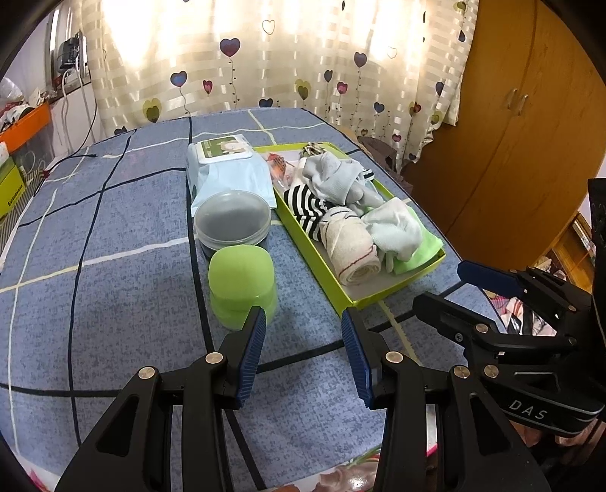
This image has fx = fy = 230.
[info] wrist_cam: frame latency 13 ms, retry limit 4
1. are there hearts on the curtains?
yes, there are
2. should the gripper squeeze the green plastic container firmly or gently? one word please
gently
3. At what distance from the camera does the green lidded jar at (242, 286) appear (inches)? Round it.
6
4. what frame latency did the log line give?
the log line gave a frame latency of 13 ms.
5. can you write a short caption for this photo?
a robot gripper reaches over a blue bedspread toward a box of rolled-up cloths and a few containers.
